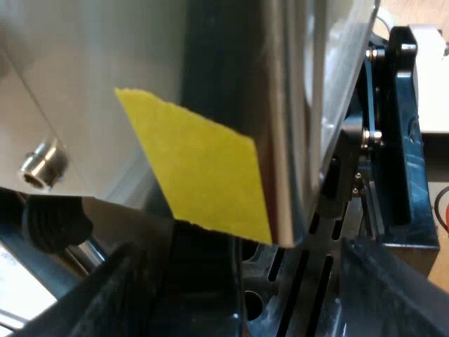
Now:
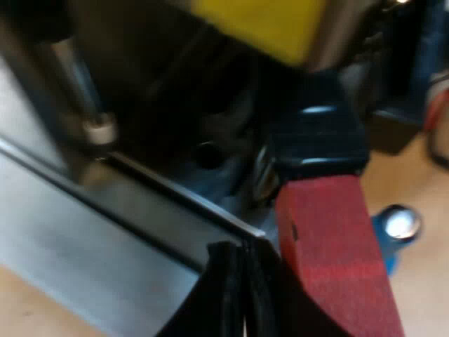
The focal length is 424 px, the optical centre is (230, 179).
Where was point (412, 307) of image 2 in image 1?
out of view
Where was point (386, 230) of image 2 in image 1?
out of view
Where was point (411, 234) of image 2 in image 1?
out of view
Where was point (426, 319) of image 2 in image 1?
out of view
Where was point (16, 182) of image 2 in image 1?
out of view
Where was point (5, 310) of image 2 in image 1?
out of view
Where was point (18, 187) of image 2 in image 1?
out of view
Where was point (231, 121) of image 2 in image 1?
[256, 268]
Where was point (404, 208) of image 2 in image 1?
out of view
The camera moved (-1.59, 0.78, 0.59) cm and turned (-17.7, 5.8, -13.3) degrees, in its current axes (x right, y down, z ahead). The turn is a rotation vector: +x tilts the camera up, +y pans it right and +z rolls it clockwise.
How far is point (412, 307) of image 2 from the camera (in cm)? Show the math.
Same point in image 1: out of view, so can't triangulate
Depth ≈ 29.4 cm
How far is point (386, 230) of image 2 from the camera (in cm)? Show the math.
Same point in image 1: out of view, so can't triangulate
Depth ≈ 25.1 cm
